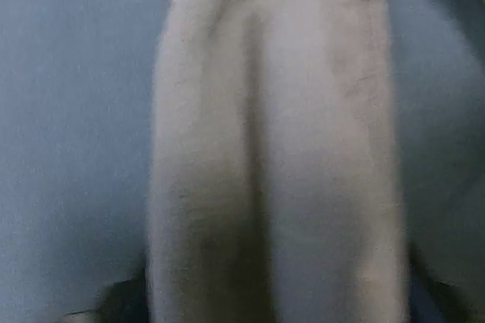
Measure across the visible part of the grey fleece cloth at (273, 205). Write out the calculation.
Real size ~ 6.0 cm
Edges: (149, 205), (401, 205)
Apparent size = 401 - 149 = 252 px
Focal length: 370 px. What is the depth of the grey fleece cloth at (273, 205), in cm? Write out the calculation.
Distance = focal length * real size / apparent size = 370 * 6.0 / 252 = 8.8 cm
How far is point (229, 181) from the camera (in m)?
0.086
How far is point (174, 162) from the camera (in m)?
0.083
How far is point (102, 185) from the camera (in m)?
0.099
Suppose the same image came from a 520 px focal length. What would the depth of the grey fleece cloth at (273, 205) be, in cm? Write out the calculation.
Distance = focal length * real size / apparent size = 520 * 6.0 / 252 = 12.4 cm
